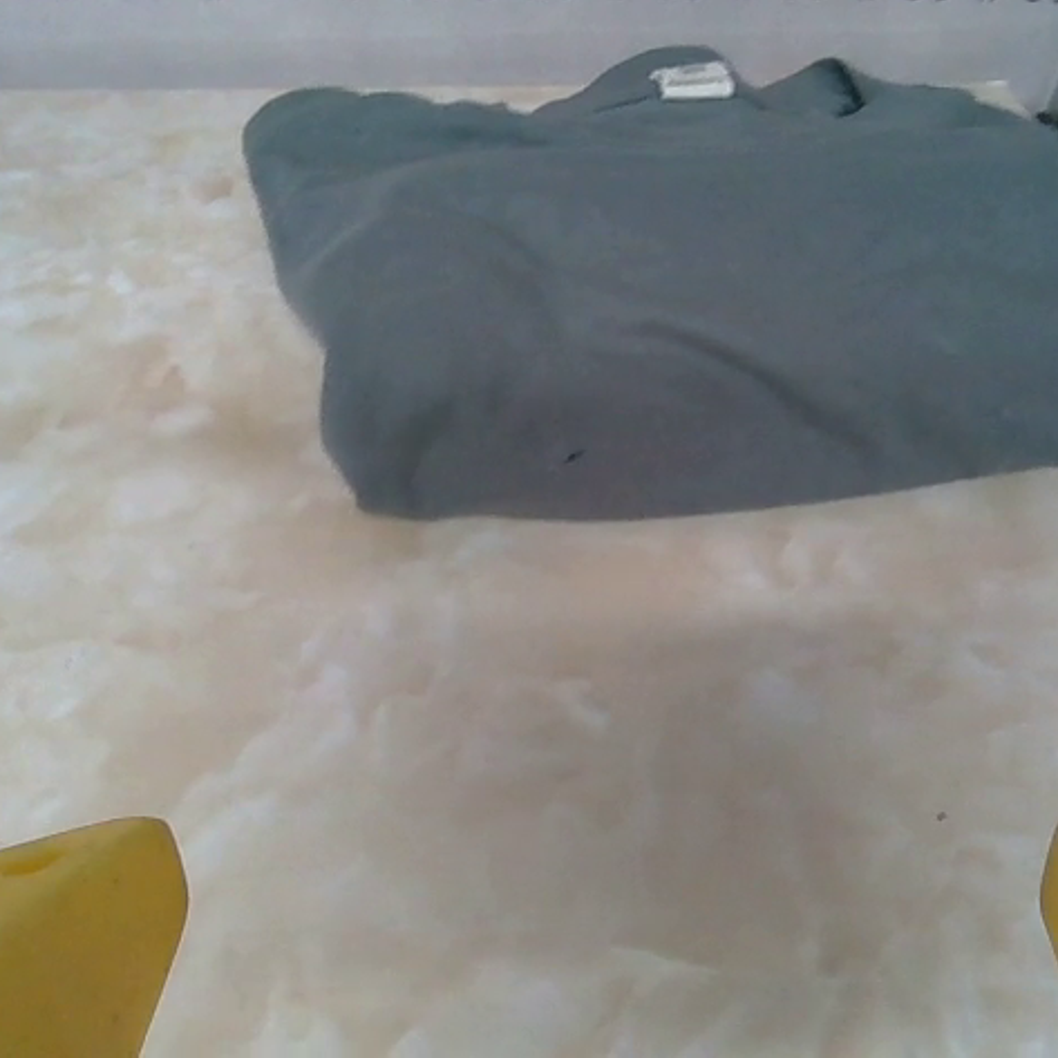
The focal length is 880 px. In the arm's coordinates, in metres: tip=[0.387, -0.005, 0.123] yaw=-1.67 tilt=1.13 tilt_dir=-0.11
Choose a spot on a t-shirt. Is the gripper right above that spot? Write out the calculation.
T-shirt: at (683, 291)
Going straight down, the gripper lands at: (600, 1043)
Offset right in the picture ≈ 0.022 m
Offset up in the picture ≈ 0.181 m
Picture right, in the arm's axes = (cos(yaw), sin(yaw)) = (cos(-1.67), sin(-1.67)) = (-0.099, -0.995)
Picture up, in the arm's axes = (-sin(yaw), cos(yaw)) = (0.995, -0.099)
Move = offset right · picture right + offset up · picture up = 0.022 · (-0.099, -0.995) + 0.181 · (0.995, -0.099) = (0.178, -0.040) m
Goal = tip + move = (0.387, -0.005) + (0.178, -0.040) = (0.565, -0.045) m
Length of the move = √(0.178² + (-0.040)²) = 0.182 m
Lined up (within 0.02 m)? 0.182 ≥ 0.02, so no
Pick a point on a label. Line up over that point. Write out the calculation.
Label: at (703, 79)
Going straight down, the gripper lands at: (600, 1043)
Offset right in the picture ≈ 0.034 m
Offset up in the picture ≈ 0.286 m
Picture right, in the arm's axes = (cos(yaw), sin(yaw)) = (cos(-1.67), sin(-1.67)) = (-0.099, -0.995)
Picture up, in the arm's axes = (-sin(yaw), cos(yaw)) = (0.995, -0.099)
Move = offset right · picture right + offset up · picture up = 0.034 · (-0.099, -0.995) + 0.286 · (0.995, -0.099) = (0.281, -0.062) m
Goal = tip + move = (0.387, -0.005) + (0.281, -0.062) = (0.668, -0.067) m
Length of the move = √(0.281² + (-0.062)²) = 0.288 m
Lined up before the move (within 0.02 m)? 0.288 ≥ 0.02, so no
